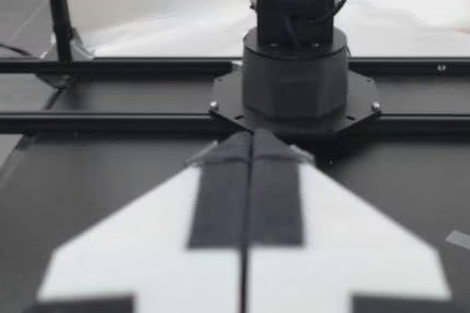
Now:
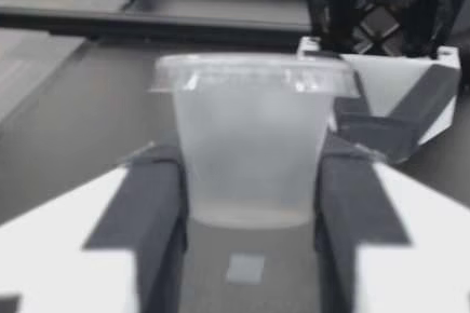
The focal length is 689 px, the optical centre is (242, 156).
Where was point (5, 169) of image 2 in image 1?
out of view
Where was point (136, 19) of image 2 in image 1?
[65, 117]
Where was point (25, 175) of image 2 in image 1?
out of view
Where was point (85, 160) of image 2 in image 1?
[36, 258]
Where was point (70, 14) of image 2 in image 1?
[9, 116]
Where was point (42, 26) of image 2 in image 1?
out of view
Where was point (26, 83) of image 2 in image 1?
out of view
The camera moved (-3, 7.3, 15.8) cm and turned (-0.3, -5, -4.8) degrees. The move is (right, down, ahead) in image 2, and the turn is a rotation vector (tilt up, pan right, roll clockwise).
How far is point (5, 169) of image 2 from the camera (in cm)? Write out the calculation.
In image 1: out of view, so can't triangulate
Depth by eye ≈ 46.7 cm
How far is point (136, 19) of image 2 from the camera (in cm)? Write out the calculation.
In image 1: (65, 117)
Lens distortion: small
With the camera's turn undone = (65, 117) rotated by (0.3, 5, 4.8) degrees = (132, 102)
Shift in y = 102 - 19 = 83 px
Pixels from centre = 102 - 156 = -54 px
Depth = (focal length * move down - pixels from centre * move ahead) / shift = (689 * 7.3 - (-54) * 15.8) / 83 = (5029.7 - (-853.2)) / 83 = 5882.9 / 83 = 70.9 cm
